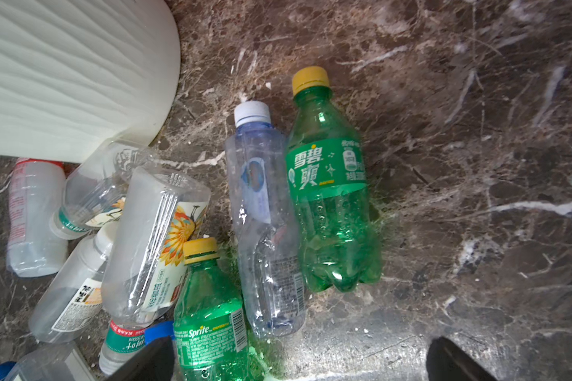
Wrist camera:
> In the wrist camera image, what side-to-side and up-down translation aligns the tool tip with the yellow cap @ (310,77) (millimeters)? Number only. Positive means right and down.
(+8, -81)
> Before grasping the green bottle @ (326,171), does the gripper need to go left?
no
> In the approach direction, what's the distance between the fingertips and the green bottle @ (326,171) (millimeters)? Number only.
104
> Where is the green bottle @ (326,171) vertically relative to where my hand is pointing, in the wrist camera image (millimeters)? Number only. Count down as positive.
-28
> Does the TCP fall short of the yellow cap @ (310,77) after 300 mm along its heading?
no
